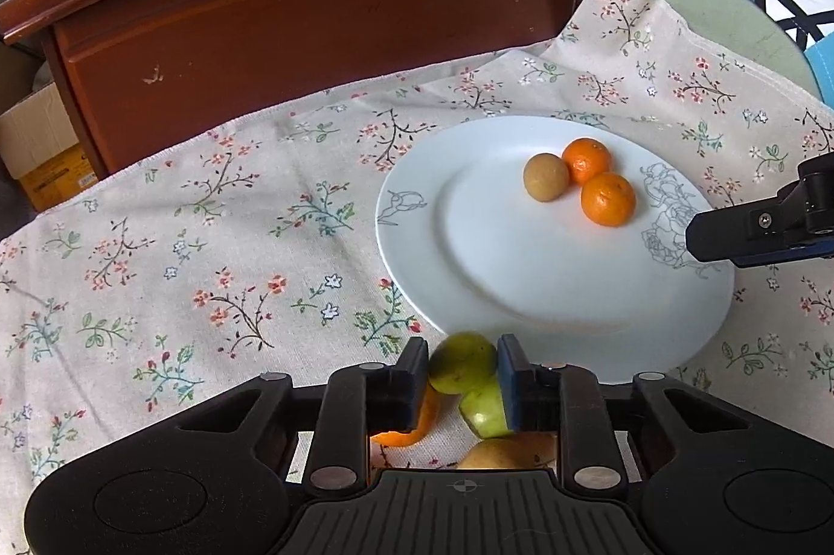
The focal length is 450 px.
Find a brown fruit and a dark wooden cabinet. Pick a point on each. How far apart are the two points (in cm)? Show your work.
Brown fruit: pixel (545, 178), depth ~ 25.6 cm
Dark wooden cabinet: pixel (321, 2), depth ~ 27.0 cm
Offset across the image ~ 19.5 cm
Depth offset = 27.0 - 25.6 = 1.4 cm
Total distance = sqrt(offset across the image**2 + depth offset**2) = sqrt(19.5**2 + 1.4**2) = 19.6 cm
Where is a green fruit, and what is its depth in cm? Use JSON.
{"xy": [459, 359], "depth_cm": 14.8}
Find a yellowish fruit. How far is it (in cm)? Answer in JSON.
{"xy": [508, 454], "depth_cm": 15.2}
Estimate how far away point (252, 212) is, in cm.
24.9
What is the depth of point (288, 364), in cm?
19.1
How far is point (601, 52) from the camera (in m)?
0.385
